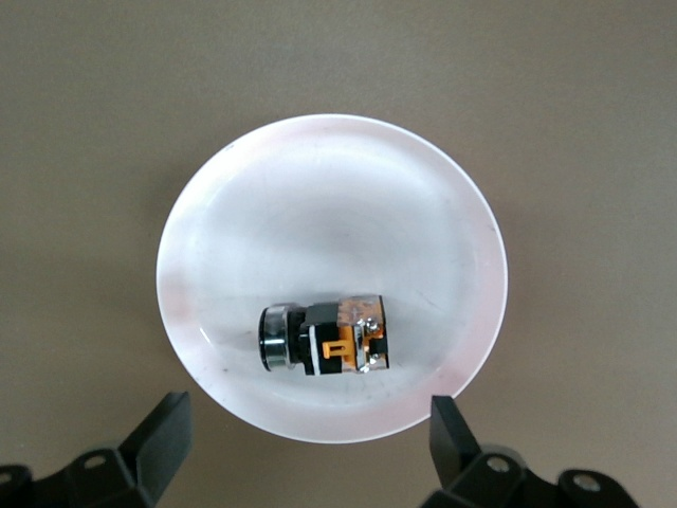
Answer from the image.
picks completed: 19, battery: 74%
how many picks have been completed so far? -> 19 picks have been completed.
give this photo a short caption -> small switch-like part on a pale round plate
What is the depth value of the plate at x=329, y=202, in millimetres? -> 220
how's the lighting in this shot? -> soft and a bit dim
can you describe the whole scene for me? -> a round, pale plate sits on a plain brownish surface, seen from above. a small black, orange and clear part that looks like a push-button switch is lying on its side in it. two black gripper fingers poke in from the bottom corners.
